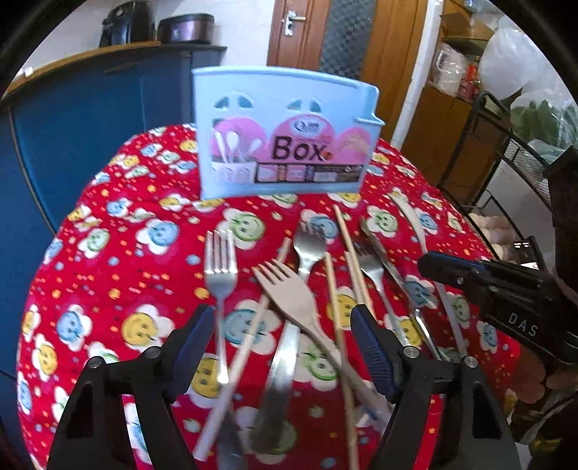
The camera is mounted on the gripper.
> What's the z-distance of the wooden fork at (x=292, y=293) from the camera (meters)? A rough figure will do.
0.14 meters
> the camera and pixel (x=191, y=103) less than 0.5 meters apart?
no
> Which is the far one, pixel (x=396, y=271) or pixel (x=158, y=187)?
pixel (x=158, y=187)
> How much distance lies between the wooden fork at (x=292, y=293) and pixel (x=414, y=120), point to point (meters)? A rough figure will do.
1.35 meters
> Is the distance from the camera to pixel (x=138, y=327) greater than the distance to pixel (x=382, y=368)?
yes
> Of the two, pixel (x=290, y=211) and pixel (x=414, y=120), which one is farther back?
pixel (x=414, y=120)
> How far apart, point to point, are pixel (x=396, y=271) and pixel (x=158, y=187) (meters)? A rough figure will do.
0.28 meters
